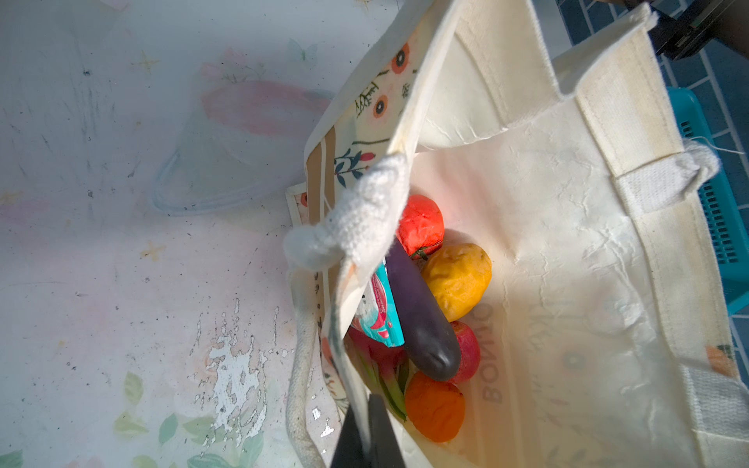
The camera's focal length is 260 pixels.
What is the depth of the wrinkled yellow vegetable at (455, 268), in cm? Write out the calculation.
Actual size ≈ 6.4 cm
Opposite edges: (441, 247), (477, 302)
Apparent size = √((477 - 441)² + (302 - 247)²) = 66 px
Distance = focal length · actual size / apparent size = 260 · 6.4 / 66 = 25.2 cm
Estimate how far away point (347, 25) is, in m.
0.41
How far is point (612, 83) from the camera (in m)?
0.14
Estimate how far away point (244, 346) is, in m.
0.31
